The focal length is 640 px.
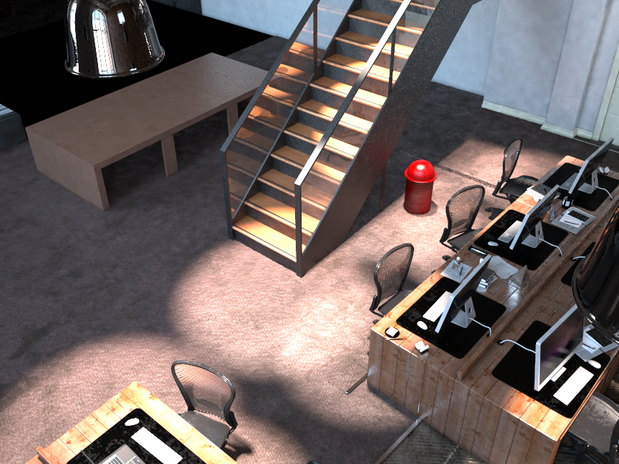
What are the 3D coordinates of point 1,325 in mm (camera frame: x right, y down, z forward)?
(-3334, 1014, 6870)

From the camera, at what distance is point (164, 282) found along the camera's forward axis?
292 inches

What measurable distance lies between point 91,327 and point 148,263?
3.71 feet

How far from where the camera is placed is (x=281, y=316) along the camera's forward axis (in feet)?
22.9

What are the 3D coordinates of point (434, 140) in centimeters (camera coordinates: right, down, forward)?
(197, -144, 1007)

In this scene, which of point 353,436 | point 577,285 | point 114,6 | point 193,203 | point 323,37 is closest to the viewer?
point 577,285

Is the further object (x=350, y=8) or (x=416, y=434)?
(x=350, y=8)

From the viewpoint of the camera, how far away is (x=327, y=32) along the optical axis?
7.97 m

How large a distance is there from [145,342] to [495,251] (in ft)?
12.3

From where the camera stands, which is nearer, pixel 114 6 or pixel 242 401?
pixel 114 6

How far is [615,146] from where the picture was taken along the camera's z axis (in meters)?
9.85

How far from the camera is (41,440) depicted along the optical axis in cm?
572

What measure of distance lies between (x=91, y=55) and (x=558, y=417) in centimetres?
430

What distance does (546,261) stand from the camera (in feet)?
21.5

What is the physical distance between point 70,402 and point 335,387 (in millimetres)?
2522

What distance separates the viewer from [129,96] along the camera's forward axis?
32.0 ft

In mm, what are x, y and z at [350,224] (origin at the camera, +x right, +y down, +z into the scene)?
(515, -91, 7971)

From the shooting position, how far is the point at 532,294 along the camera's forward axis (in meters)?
6.03

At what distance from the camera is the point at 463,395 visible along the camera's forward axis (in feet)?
17.6

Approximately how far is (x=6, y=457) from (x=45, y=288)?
7.33ft

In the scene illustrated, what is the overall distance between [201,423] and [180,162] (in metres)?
5.11

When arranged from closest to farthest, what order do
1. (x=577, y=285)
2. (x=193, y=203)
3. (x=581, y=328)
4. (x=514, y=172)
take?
(x=577, y=285) → (x=581, y=328) → (x=193, y=203) → (x=514, y=172)

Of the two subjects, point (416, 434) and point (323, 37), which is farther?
point (323, 37)
